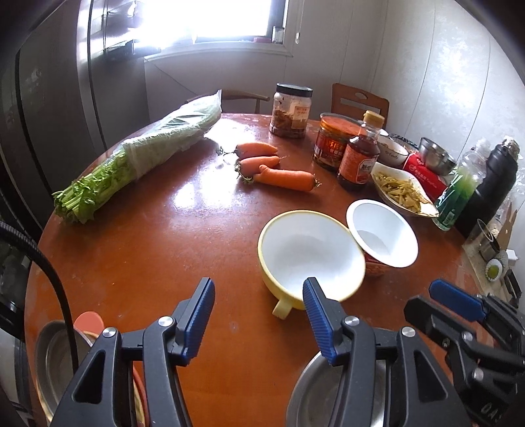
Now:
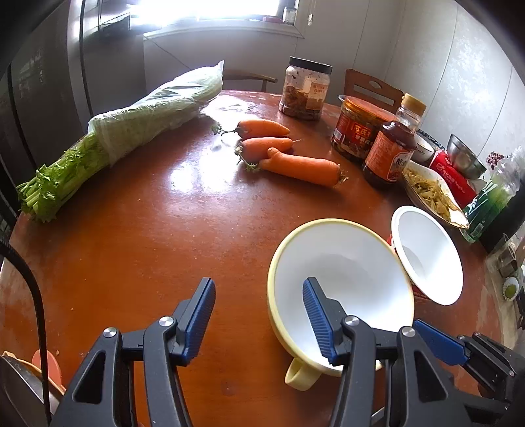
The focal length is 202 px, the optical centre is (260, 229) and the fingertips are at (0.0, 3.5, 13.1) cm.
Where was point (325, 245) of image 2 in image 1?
[297, 229]
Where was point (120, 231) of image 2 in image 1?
[143, 234]
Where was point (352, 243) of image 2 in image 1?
[317, 228]
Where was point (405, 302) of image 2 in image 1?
[359, 267]
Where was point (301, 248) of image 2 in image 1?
[278, 233]
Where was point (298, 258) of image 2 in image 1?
[277, 241]
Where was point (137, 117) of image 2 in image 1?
[157, 142]
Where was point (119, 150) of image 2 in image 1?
[143, 168]
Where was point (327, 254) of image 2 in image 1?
[300, 236]
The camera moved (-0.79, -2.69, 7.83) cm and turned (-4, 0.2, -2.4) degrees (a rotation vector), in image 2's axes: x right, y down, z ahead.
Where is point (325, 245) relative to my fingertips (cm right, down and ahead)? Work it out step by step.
Match in image 1: (297, 229)
Lens distortion: small
Without the rotation = (297, 229) rotated by (4, -0.2, 2.4) degrees = (297, 216)
Disparity in y = 216 - 245 = -29 px
Pixels from centre = 216 - 229 = -13 px
Depth = (focal length * move down - pixels from centre * move ahead) / disparity = (202 * (-2.69) - (-13) * 7.83) / (-29) = (-543.38 - (-101.79)) / (-29) = -441.59 / (-29) = 15.2 cm
Right of the camera ≈ 5.1 cm
Down from the camera ≈ 1.2 cm
Offset = (right, down, depth) - fingertips = (5.1, 1.2, 15.2) - (0.0, 3.5, 13.1) = (5.1, -2.3, 2.1) cm
Is that point where the fingertips would close? no
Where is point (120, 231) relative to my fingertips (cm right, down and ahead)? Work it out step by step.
Match in image 1: (143, 234)
Lens distortion: too large to triangulate
Estimated depth ≈ 17.0 cm
Right of the camera ≈ -14.3 cm
Down from the camera ≈ 0.2 cm
Offset = (right, down, depth) - fingertips = (-14.3, 0.2, 17.0) - (0.0, 3.5, 13.1) = (-14.3, -3.3, 3.9) cm
Is that point where the fingertips would close? no
